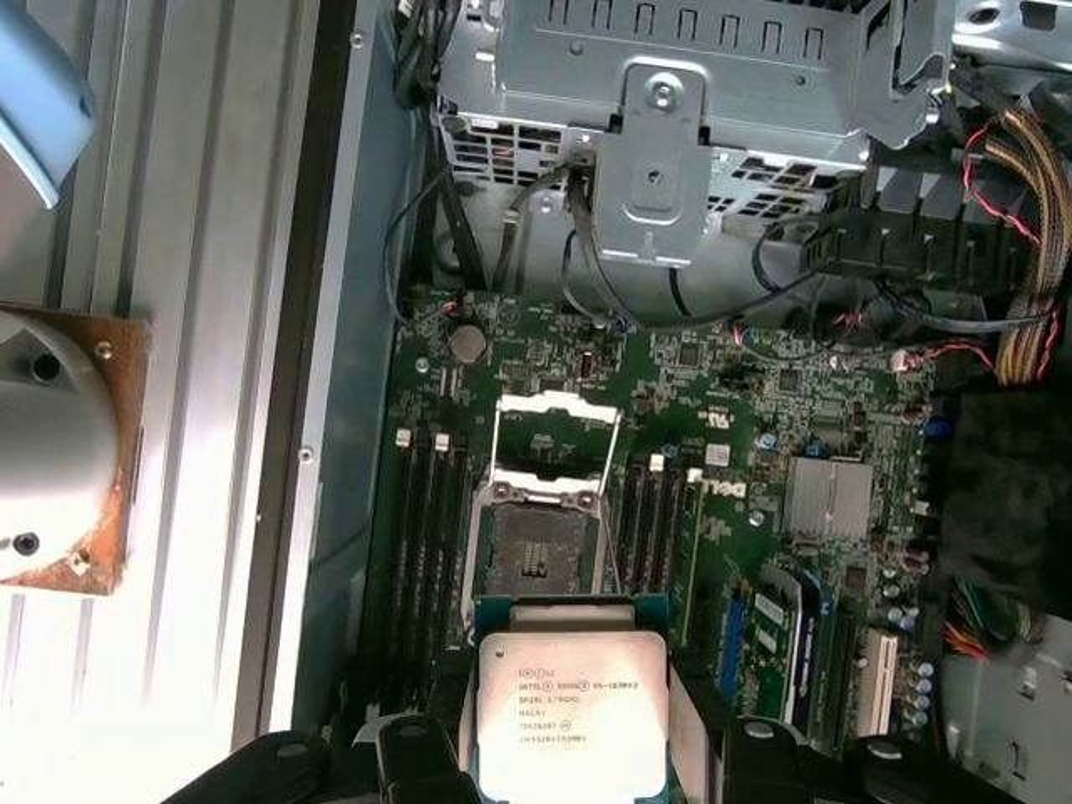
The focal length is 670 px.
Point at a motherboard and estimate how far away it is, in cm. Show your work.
Position in the image: (727, 473)
Opposite edges: (378, 497), (925, 548)
Size in the image = sqrt((925 - 378)**2 + (548 - 497)**2) = 549 px
Real size ~ 30.7 cm
Distance from the camera = focal length * real size / size in the image = 670 * 30.7 / 549 = 37.5 cm
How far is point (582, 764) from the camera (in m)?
0.147
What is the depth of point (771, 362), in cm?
37.3
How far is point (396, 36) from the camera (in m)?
0.284
